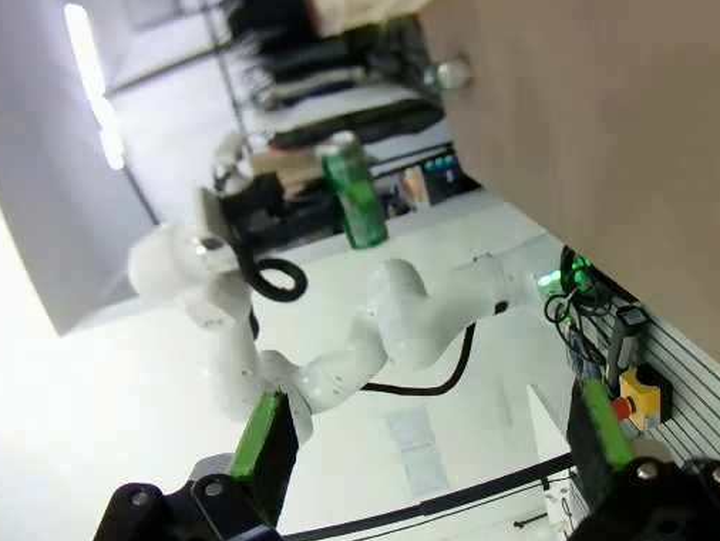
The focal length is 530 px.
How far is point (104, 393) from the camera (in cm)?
171.3
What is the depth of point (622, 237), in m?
0.451
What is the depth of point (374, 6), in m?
0.712
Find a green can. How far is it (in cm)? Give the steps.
Pixel: (347, 174)
Opposite edges: (334, 135), (371, 246)
Span in pixels = sqrt((371 - 334)**2 + (246 - 135)**2) = 117 px
Actual span ~ 13.4 cm
Distance from the camera = focal length * actual span / span in pixels = 530 * 13.4 / 117 = 60.7 cm
